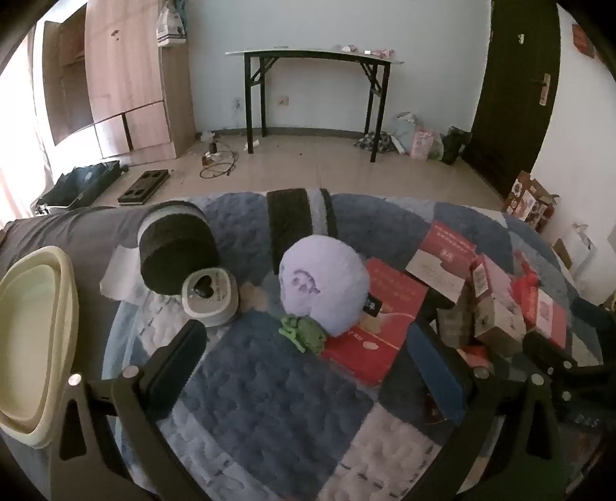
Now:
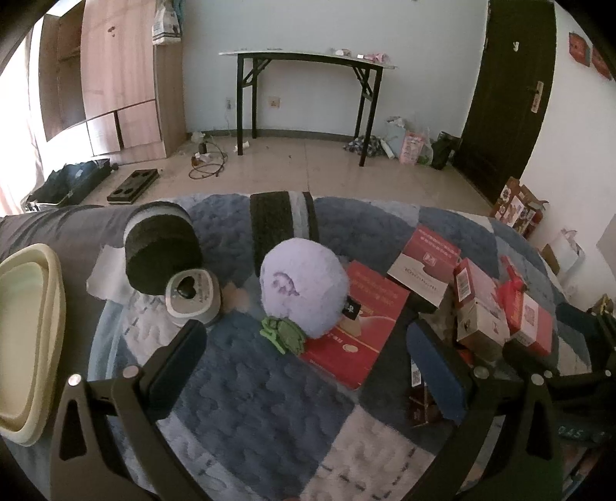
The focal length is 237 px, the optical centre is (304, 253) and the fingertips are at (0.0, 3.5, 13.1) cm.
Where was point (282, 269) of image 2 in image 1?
[302, 266]
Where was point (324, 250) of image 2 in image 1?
[344, 247]
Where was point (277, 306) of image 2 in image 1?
[298, 305]
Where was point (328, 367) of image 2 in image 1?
[348, 365]
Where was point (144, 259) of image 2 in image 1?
[160, 260]
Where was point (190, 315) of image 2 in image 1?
[207, 314]
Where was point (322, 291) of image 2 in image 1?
[343, 289]
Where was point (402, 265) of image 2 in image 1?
[419, 261]
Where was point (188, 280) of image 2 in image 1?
[205, 279]
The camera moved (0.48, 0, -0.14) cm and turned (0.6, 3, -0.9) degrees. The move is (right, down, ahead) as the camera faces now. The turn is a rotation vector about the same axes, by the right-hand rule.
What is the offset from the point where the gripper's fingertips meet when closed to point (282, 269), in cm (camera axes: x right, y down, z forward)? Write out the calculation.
Match in image 1: (302, 266)
Lens distortion: small
With the camera's turn undone = (302, 266) rotated by (-0.6, -3, 0.9) degrees = (289, 268)
Disparity in x = 289 - 282 = 7 px, too small to triangulate
Estimated depth ≈ 15.6 cm
Right of the camera = (x - centre x) × depth / focal length = (282 - 304) × 15.6 / 237 = -1.4 cm
Down from the camera = (y - centre y) × depth / focal length = (269 - 253) × 15.6 / 237 = 1.1 cm
From the fingertips = (right, down, depth) - fingertips = (-1.4, 1.1, 15.6) - (0.0, 3.5, 13.1) = (-1.4, -2.4, 2.5) cm
Would the fingertips close on that exact spot? no
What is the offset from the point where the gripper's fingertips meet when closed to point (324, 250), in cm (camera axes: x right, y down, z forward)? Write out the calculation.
Match in image 1: (344, 247)
Lens distortion: small
With the camera's turn undone = (344, 247) rotated by (-0.6, -3, 0.9) degrees = (331, 250)
Disparity in x = 331 - 324 = 7 px, too small to triangulate
Estimated depth ≈ 15.9 cm
Right of the camera = (x - centre x) × depth / focal length = (324 - 304) × 15.9 / 237 = 1.3 cm
Down from the camera = (y - centre y) × depth / focal length = (250 - 253) × 15.9 / 237 = -0.2 cm
From the fingertips = (right, down, depth) - fingertips = (1.3, -0.2, 15.9) - (0.0, 3.5, 13.1) = (1.3, -3.7, 2.8) cm
Would the fingertips close on that exact spot? no
